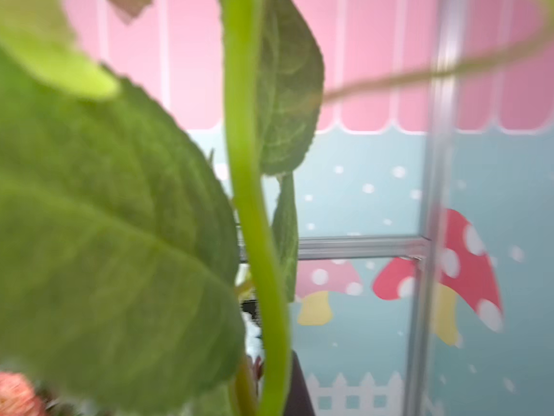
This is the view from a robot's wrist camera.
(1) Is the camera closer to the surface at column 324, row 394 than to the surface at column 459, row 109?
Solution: no
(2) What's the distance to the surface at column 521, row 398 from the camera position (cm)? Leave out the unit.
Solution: 47.6
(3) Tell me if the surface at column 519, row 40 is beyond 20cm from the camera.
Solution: yes
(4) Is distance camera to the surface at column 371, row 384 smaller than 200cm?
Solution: yes
